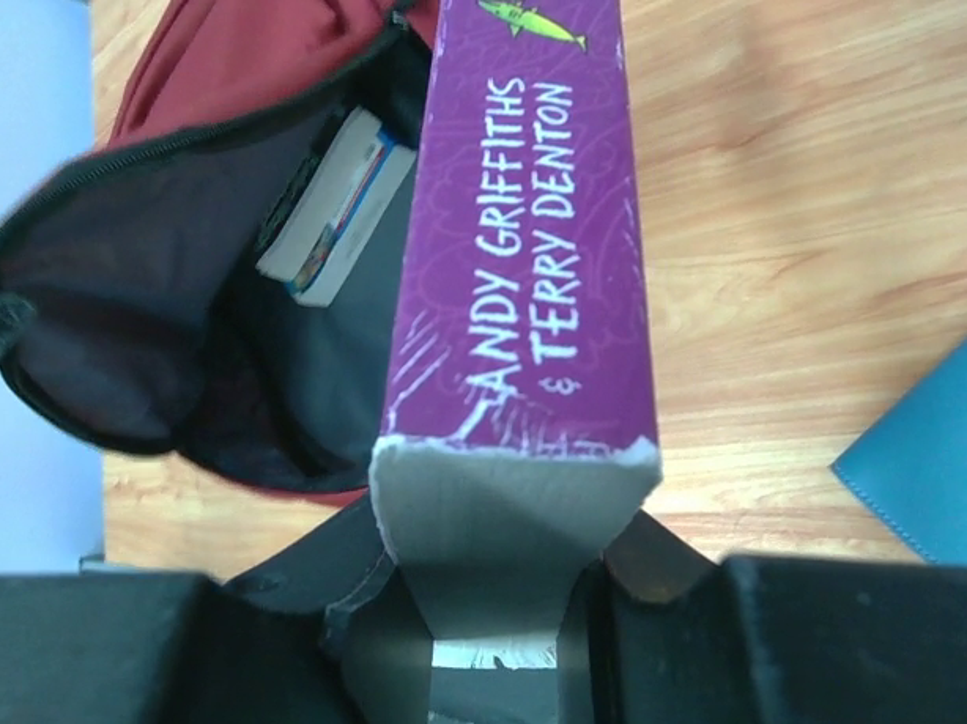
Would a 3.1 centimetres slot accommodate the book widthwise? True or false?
false
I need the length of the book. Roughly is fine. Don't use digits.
twelve centimetres
